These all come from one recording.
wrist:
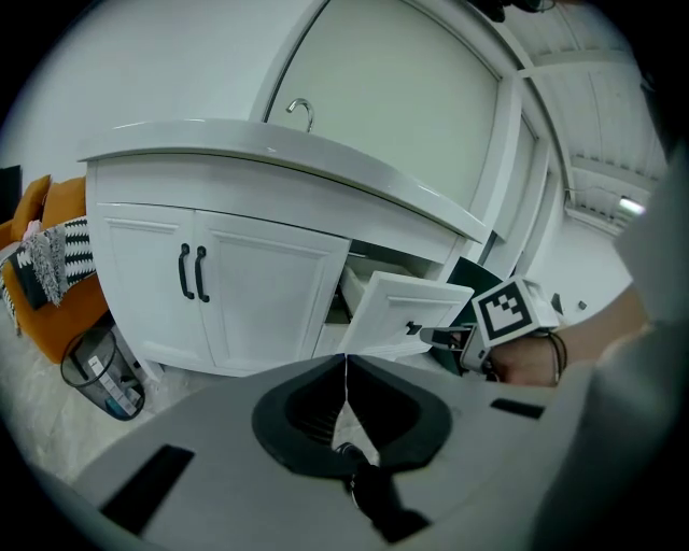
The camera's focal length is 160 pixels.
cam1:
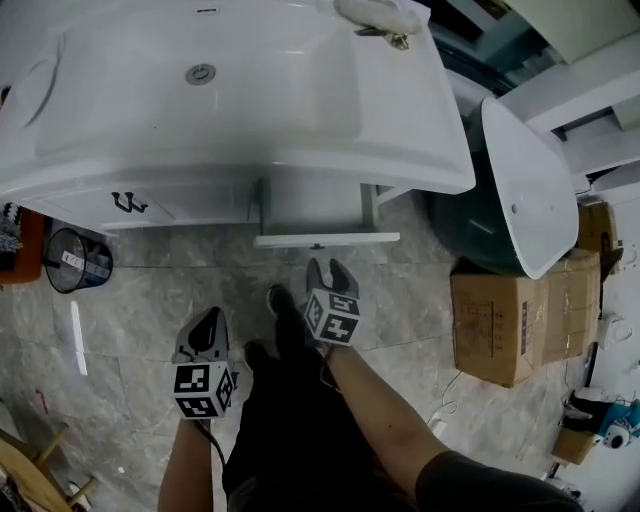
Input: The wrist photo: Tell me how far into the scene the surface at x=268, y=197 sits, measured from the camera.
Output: 0.239 metres
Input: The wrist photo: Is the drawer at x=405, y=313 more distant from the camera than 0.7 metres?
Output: No
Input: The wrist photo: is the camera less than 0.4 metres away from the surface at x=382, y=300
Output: Yes
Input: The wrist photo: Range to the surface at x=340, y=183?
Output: 0.258 metres
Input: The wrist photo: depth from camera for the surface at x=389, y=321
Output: 0.288 metres
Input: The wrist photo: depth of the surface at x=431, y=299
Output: 0.284 metres
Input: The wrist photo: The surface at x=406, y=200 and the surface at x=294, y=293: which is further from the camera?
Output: The surface at x=294, y=293
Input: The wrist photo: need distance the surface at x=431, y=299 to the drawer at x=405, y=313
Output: 0.056 metres
